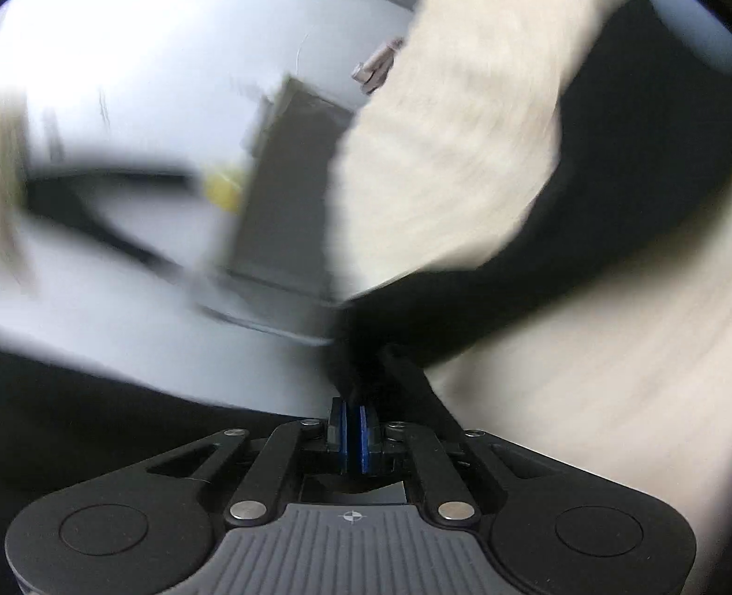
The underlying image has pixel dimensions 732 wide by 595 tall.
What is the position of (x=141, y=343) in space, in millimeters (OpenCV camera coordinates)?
(-1090, 204, 1454)

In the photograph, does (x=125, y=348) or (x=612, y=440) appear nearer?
(x=612, y=440)

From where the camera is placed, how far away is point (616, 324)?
0.14 metres

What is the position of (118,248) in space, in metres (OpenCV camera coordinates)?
(-1.255, -0.281, 1.464)

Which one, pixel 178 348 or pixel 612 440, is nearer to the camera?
pixel 612 440

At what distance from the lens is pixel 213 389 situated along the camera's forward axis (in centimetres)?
150.3

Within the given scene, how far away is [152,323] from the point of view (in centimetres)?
156.1

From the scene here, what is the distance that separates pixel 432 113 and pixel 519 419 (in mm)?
332

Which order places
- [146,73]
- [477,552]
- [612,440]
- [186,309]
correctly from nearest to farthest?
[477,552]
[612,440]
[146,73]
[186,309]

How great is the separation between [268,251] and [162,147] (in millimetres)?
718

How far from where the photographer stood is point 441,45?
14.17 inches

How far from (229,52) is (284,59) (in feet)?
0.75

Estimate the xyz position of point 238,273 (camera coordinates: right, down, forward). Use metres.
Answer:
(-0.613, -0.122, 1.625)

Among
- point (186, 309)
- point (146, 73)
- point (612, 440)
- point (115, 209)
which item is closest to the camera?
point (612, 440)

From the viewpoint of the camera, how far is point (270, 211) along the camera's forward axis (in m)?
1.52

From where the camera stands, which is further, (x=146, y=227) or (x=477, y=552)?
(x=146, y=227)

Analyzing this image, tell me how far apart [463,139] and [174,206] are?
1.50 meters

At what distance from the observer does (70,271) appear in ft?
4.88

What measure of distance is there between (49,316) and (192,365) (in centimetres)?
86.3

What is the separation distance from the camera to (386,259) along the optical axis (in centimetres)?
34.9

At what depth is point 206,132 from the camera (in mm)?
1258

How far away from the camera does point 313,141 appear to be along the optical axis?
1.35 meters

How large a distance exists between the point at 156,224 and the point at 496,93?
1638 mm
